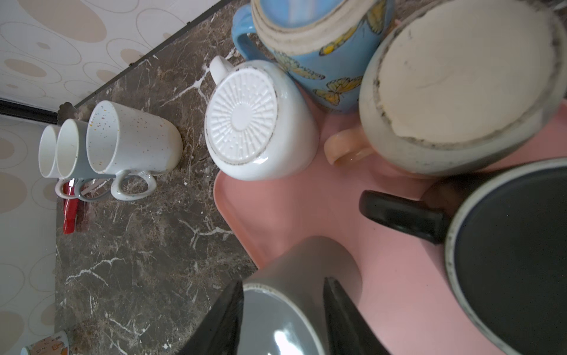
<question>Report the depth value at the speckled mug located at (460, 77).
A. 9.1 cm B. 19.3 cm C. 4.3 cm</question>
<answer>A.</answer>
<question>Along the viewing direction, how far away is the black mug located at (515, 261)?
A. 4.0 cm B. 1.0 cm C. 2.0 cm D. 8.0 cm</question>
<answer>D.</answer>
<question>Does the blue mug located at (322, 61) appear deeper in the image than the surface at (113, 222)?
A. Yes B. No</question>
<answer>B.</answer>
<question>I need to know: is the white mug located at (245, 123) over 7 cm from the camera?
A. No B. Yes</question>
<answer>B.</answer>
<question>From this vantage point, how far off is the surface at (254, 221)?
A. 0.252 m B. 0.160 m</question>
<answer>A.</answer>
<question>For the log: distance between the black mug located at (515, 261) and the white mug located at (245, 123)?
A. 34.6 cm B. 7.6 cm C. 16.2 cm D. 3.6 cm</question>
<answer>C.</answer>
